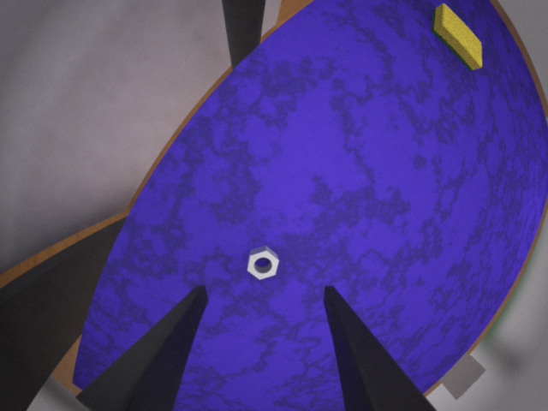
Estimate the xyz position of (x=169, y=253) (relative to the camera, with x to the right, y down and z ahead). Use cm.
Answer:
(-10.1, 4.6, 19.2)

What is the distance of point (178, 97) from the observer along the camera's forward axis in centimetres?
77.3

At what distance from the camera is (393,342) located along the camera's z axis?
0.846 feet

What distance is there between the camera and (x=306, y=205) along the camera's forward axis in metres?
0.198

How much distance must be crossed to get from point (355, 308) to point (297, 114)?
0.736 feet

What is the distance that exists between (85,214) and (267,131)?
864mm

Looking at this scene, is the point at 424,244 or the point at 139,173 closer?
the point at 424,244

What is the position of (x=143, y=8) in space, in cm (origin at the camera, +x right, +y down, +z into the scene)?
(-28.1, -42.5, 27.1)

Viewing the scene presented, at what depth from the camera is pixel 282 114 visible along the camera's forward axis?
0.592ft

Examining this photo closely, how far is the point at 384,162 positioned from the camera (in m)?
0.200

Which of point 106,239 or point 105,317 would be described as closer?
point 105,317

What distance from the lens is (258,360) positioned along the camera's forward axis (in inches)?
9.09

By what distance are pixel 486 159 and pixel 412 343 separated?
326 millimetres

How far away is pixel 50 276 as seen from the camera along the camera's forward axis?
0.323 meters

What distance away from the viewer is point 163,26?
1.234ft

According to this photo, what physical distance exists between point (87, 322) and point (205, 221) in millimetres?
249

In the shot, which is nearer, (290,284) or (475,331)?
(290,284)
